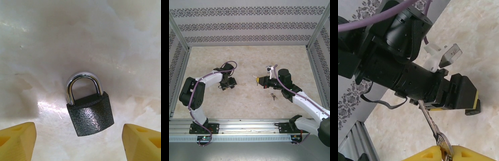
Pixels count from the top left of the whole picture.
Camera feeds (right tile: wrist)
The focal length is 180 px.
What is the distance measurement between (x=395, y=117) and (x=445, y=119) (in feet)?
0.70

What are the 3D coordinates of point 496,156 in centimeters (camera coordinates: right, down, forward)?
(12.6, 12.4, 27.1)

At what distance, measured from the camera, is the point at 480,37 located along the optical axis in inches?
18.39

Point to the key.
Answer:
(433, 123)

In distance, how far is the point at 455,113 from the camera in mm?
387

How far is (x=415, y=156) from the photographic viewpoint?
3.06 inches

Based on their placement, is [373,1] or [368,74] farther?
[373,1]

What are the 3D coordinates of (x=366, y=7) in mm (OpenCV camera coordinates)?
(-188, -265, 692)

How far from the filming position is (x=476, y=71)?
0.41m

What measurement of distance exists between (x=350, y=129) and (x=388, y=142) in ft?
1.04

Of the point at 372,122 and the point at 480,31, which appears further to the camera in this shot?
the point at 372,122

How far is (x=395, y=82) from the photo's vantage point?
0.28 m

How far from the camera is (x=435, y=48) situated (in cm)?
33.7

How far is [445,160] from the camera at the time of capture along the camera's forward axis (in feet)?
0.24

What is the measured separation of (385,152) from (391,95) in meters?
0.22

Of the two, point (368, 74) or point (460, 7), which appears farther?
point (460, 7)

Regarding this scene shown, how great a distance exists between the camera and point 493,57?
0.39 m

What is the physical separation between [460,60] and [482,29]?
0.11 meters
